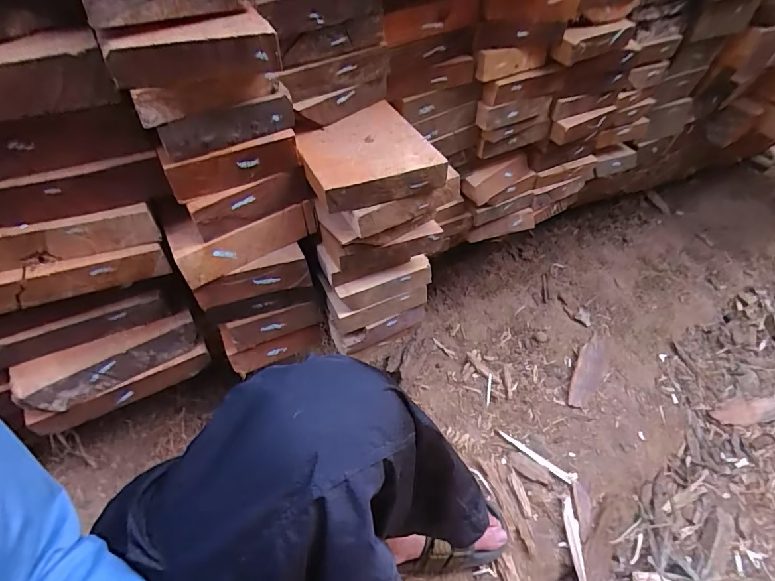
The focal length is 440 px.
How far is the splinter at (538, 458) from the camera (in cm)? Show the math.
Endpoints: (496, 432), (577, 479)
Physical span ≈ 15.6 cm
Span in pixels = √((577 - 496)² + (479 - 432)²) = 94 px
Distance = focal length · physical span / span in pixels = 440 · 15.6 / 94 = 73.0 cm
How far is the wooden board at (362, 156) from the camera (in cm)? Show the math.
Endpoints: (311, 188), (432, 145)
Physical span ≈ 13.2 cm
Span in pixels = √((432 - 311)² + (188 - 145)²) = 128 px
Distance = focal length · physical span / span in pixels = 440 · 13.2 / 128 = 45.4 cm
